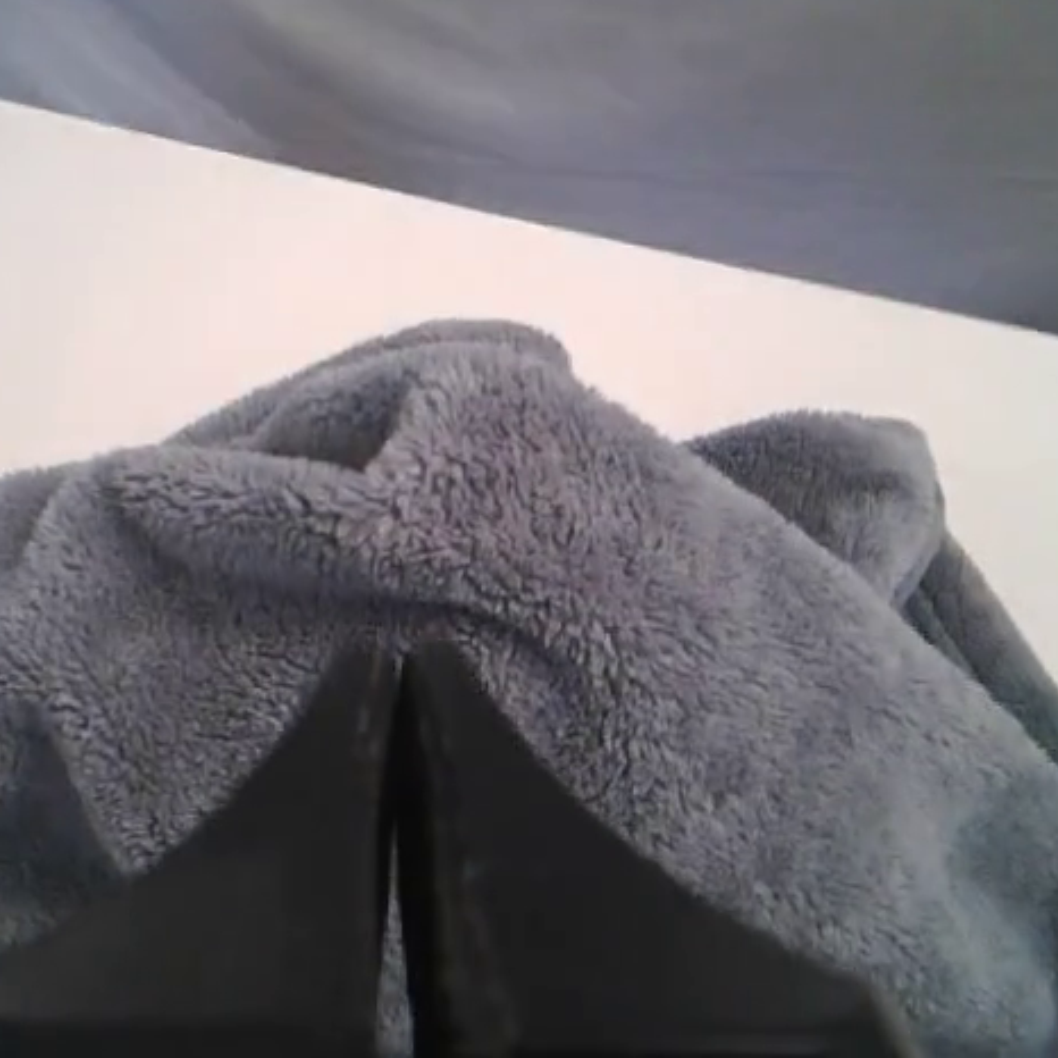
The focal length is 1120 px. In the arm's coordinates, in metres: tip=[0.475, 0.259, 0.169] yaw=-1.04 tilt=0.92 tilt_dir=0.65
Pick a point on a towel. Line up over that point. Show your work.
Towel: pixel (739, 632)
Where the gripper would land: (480, 996)
Gap right in the image ≈ 0.051 m
Gap up in the image ≈ 0.042 m
Image right, in the arm's axes = (cos(yaw), sin(yaw)) = (cos(-1.04), sin(-1.04)) = (0.506, -0.862)
Image up, in the arm's axes = (-sin(yaw), cos(yaw)) = (0.862, 0.506)
Move = gap right * image right + gap up * image up = 0.051 * (0.506, -0.862) + 0.042 * (0.862, 0.506) = (0.062, -0.023) m
Goal = tip + move = (0.475, 0.259) + (0.062, -0.023) = (0.537, 0.236) m
Length of the move = sqrt(0.062^2 + (-0.023)^2) = 0.066 m
Already lined up (within 0.02 m)? 0.066 >= 0.02, so no
